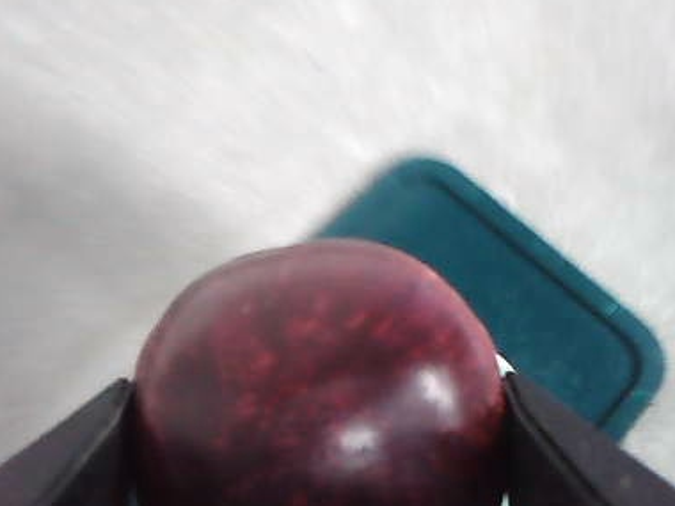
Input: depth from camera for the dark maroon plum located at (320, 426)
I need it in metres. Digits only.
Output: 0.101
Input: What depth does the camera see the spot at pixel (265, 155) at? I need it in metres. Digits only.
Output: 0.408
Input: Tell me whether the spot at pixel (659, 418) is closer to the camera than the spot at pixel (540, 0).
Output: yes
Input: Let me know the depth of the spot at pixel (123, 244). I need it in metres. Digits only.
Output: 0.383
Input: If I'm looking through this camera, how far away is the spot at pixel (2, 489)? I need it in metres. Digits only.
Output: 0.090
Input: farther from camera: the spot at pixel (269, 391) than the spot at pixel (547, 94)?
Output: no
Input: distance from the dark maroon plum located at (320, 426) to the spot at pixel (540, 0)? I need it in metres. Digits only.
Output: 0.416
